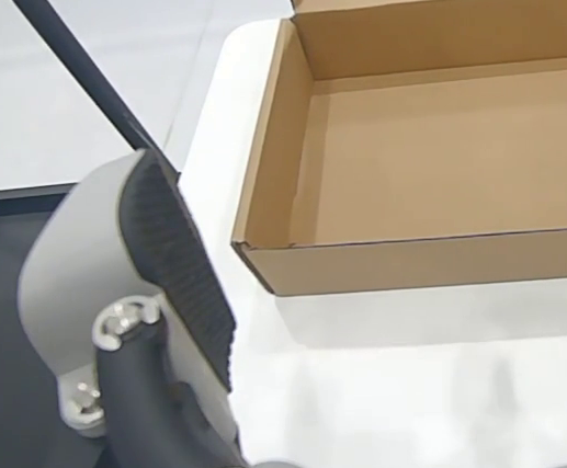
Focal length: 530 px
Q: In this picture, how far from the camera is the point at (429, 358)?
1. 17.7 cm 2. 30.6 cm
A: 2.
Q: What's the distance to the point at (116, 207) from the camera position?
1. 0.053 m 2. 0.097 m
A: 2.
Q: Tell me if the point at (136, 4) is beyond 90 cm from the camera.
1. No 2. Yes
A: 2.
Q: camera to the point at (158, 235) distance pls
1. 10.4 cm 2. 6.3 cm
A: 1.
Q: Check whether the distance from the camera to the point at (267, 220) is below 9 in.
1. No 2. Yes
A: 1.
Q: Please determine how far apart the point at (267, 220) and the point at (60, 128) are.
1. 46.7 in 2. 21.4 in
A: 1.
